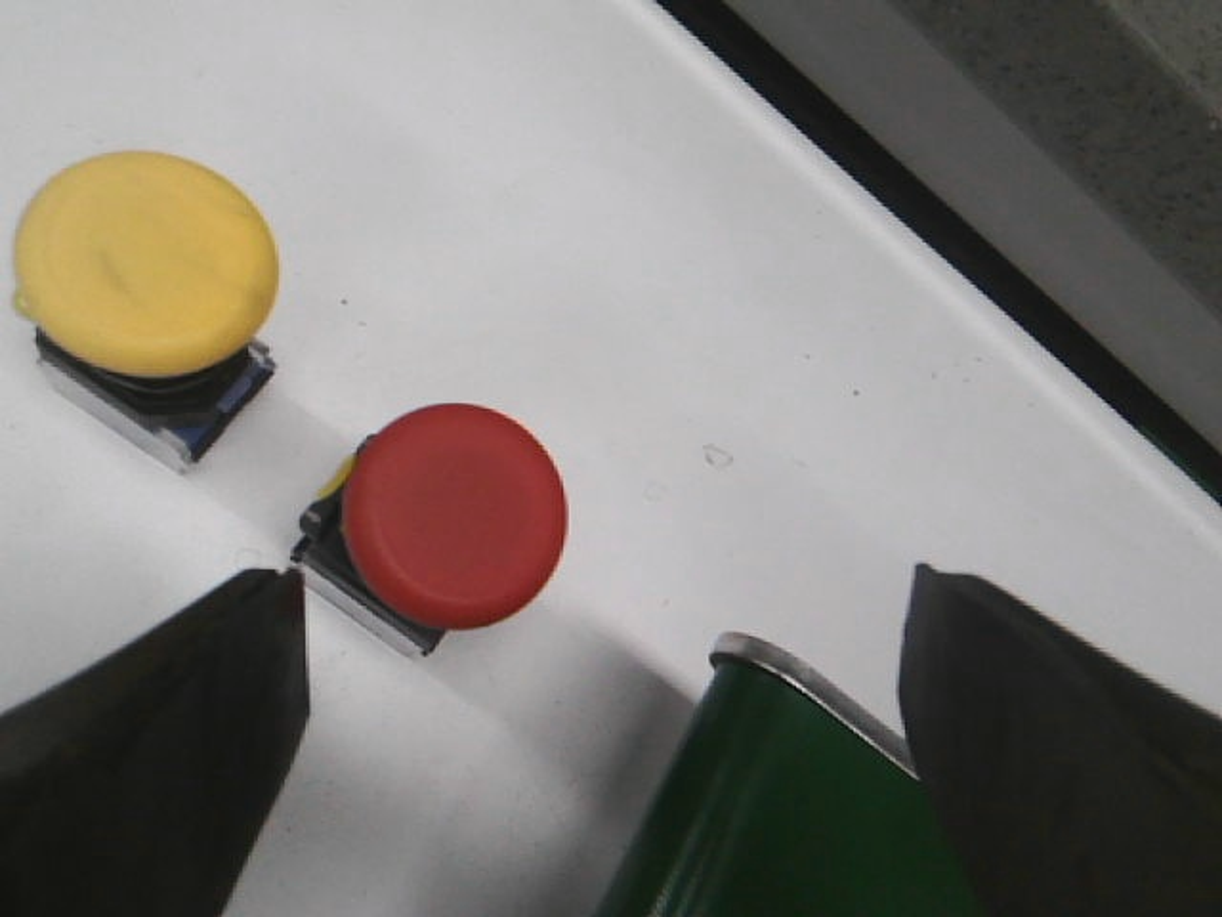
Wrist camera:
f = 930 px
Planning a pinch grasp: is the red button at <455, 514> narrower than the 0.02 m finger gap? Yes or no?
No
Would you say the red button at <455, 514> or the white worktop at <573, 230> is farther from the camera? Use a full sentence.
Depth comparison of the red button at <455, 514> and the white worktop at <573, 230>: the farther is the white worktop.
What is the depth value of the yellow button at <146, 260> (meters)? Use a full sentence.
Along the camera's viewing axis, the yellow button at <146, 260> is 0.151 m out.
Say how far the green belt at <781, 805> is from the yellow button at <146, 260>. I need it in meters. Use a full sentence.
Going straight from the green belt at <781, 805> to the yellow button at <146, 260> covers 0.145 m.
